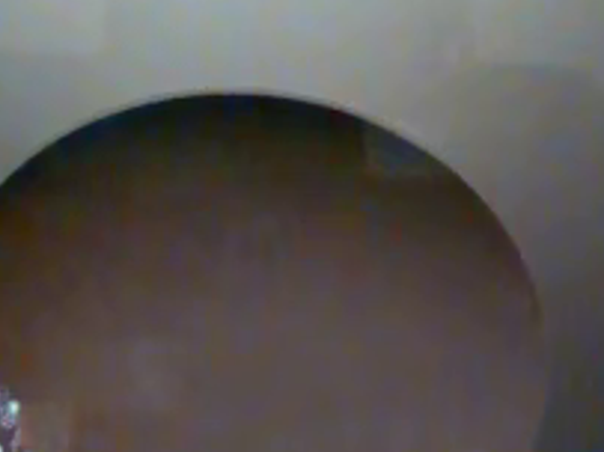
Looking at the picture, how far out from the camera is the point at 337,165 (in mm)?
69

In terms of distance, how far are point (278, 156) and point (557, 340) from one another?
0.084ft

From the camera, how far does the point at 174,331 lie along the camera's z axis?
0.07 meters

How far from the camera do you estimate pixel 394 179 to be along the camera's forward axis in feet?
0.23

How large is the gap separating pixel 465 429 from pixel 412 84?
0.090 ft

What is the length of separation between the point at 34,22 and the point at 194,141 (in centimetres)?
1.3

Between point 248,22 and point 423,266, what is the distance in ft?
0.07

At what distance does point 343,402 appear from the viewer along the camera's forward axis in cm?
7.5

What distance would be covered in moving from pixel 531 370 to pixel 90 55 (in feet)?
0.13

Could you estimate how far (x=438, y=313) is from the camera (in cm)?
7.3

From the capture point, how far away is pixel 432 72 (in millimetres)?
68

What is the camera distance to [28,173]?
6.8 cm

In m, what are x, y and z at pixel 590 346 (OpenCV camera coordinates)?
(0.022, 0.009, 0.075)

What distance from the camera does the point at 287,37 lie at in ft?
0.22

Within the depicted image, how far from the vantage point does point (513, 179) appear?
0.07 metres

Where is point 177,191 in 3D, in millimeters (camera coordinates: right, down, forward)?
(-9, -2, 69)

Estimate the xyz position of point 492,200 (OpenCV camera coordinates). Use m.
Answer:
(0.013, -0.002, 0.071)
